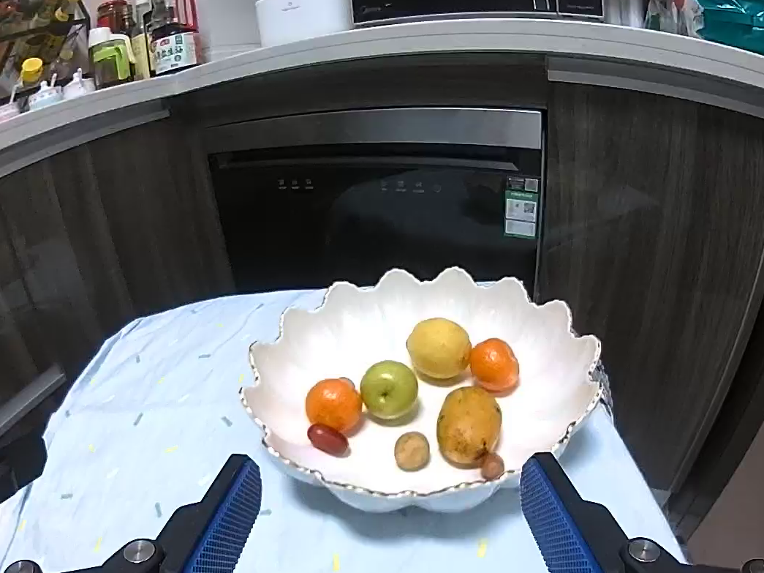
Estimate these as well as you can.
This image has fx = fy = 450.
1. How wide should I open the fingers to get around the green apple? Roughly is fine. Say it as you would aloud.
Forty-six millimetres
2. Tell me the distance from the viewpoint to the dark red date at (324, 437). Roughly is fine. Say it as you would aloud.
Three hundred thirty-four millimetres
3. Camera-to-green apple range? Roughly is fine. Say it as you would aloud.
Three hundred fifty-two millimetres
